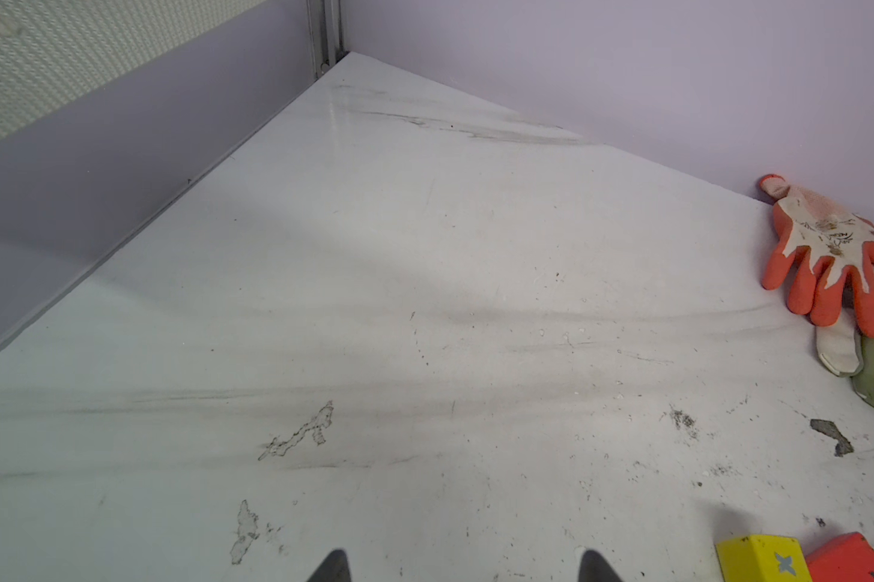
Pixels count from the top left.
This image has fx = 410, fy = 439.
Would pulling the red block at (853, 578) to the right bring it closer to the centre of the photo?
Answer:
No
I want a half-size crop that excludes the red block at (853, 578). Which half do I discard, right or left?
Answer:
Right
Were the yellow cube at (761, 561) moved across to the gripper's other side, would it appear left of the gripper in the image?
Answer:
Yes
Which side of the frame should the arm head for if it wants to touch the yellow cube at (761, 561): left or right?
Answer:
Right
